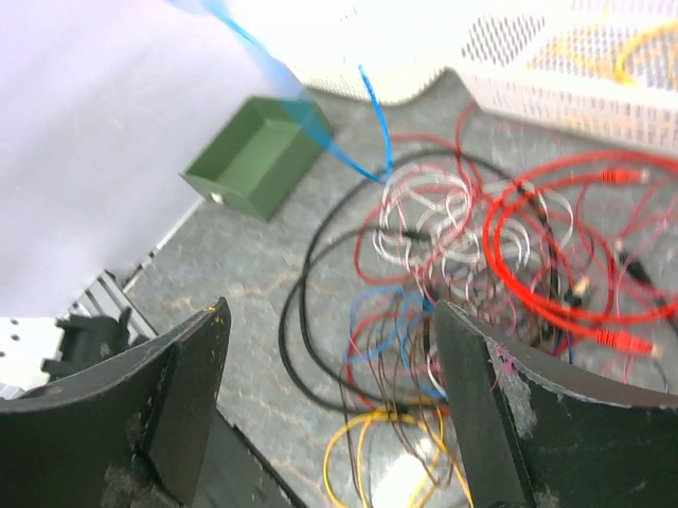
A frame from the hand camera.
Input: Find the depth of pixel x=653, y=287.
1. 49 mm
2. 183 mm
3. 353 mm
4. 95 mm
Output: 3.
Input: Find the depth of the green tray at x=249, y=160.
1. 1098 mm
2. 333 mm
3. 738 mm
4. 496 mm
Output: 3.
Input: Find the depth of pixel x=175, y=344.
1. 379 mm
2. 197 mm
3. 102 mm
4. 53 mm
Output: 3.
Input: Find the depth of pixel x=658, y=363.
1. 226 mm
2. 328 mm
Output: 2.
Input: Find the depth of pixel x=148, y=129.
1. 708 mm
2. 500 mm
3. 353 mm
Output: 1.
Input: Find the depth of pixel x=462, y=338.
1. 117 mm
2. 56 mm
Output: 1.
